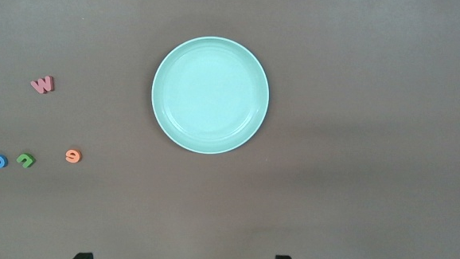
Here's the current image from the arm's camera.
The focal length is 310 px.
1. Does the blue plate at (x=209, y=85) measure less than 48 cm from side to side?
yes
